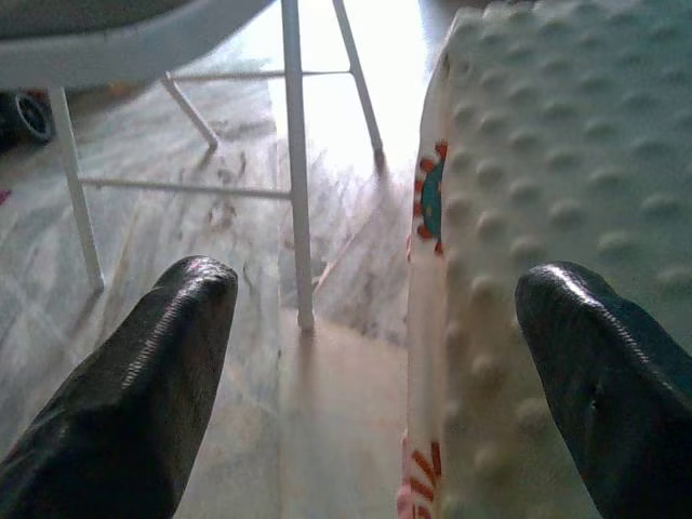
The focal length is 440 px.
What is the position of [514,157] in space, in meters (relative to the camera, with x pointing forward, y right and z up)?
(0.162, 0.060, 0.038)

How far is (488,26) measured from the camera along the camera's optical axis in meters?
0.204

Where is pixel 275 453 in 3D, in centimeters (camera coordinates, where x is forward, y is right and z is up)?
(51.8, -8.9, -22.7)

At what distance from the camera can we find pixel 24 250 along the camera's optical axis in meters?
0.891

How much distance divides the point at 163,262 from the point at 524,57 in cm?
72.9

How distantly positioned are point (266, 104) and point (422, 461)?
1072mm

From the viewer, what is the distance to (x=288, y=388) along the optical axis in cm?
57.0

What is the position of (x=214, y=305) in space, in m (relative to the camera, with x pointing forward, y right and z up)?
(0.087, -0.027, -0.009)

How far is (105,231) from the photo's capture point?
2.860 ft

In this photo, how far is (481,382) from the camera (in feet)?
0.385

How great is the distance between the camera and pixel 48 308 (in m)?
0.771

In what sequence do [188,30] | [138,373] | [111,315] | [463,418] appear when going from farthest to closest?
[111,315] → [188,30] → [463,418] → [138,373]

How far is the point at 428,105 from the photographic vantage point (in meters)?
0.203

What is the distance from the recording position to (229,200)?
33.67 inches

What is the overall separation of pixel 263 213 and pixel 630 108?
703mm

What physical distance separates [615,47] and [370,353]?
46.1 cm

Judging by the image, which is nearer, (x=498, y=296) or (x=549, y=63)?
(x=498, y=296)

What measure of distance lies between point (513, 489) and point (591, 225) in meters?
0.077

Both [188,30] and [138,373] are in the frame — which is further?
[188,30]

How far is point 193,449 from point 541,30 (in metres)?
0.207

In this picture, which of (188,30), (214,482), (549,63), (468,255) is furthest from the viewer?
(214,482)

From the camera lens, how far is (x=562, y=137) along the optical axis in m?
0.159

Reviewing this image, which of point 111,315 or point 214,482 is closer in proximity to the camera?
point 214,482
